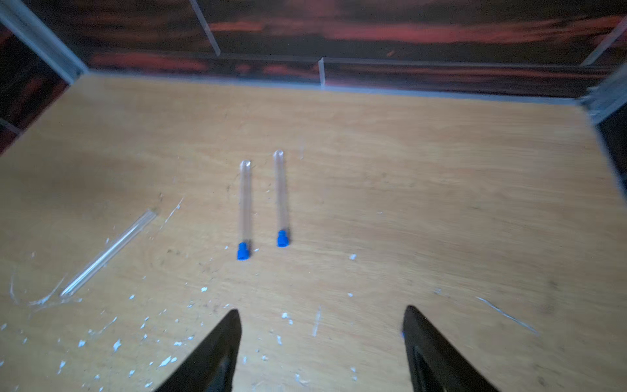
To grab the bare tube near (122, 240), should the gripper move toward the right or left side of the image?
left
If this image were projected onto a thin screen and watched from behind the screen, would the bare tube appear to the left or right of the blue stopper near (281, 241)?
right
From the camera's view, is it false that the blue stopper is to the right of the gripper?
yes
